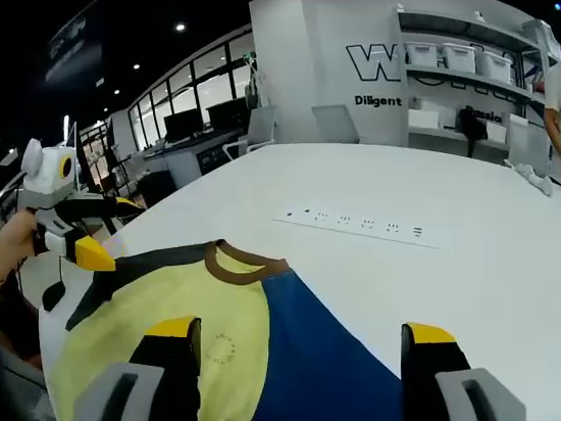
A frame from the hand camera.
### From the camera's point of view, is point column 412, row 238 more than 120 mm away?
yes

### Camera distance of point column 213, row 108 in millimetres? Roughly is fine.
approx. 3183 mm

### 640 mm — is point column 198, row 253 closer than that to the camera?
yes

